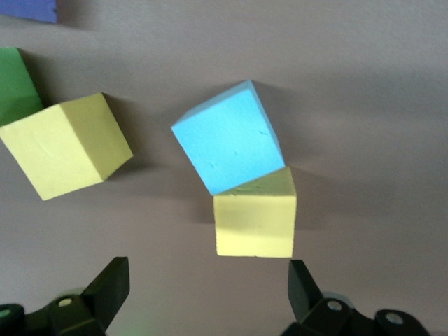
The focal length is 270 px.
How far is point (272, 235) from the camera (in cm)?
21.6
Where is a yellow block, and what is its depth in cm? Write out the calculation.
Pixel: (68, 146)
Opposite edges: (50, 107), (83, 187)
Span in the image = sqrt((83 - 50)^2 + (187 - 107)^2) = 87 px
Real span: about 6.2 cm
Depth = focal length * real span / span in the image = 270 * 6.2 / 87 = 19.2 cm
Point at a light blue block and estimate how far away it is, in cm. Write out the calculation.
Pixel: (226, 136)
Opposite edges: (191, 160), (269, 121)
Span in the image = sqrt((269 - 191)^2 + (160 - 121)^2) = 87 px
Real span: about 6.0 cm
Depth = focal length * real span / span in the image = 270 * 6.0 / 87 = 18.6 cm
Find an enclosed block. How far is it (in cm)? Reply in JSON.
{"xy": [19, 97], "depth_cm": 22.8}
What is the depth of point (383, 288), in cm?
29.9
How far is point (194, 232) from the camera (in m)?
0.29
